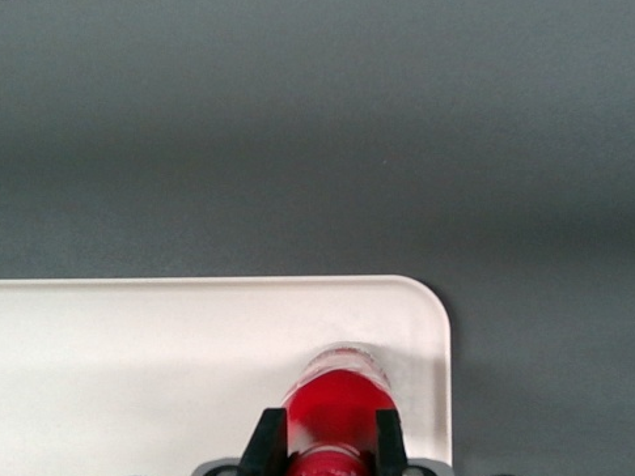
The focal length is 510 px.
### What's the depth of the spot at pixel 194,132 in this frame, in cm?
33.5cm

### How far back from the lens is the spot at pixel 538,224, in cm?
29.2cm

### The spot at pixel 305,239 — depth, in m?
0.315m

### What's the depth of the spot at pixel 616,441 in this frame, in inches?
10.7in

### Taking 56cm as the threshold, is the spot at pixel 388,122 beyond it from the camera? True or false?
False

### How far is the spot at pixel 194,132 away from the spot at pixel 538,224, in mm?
223mm

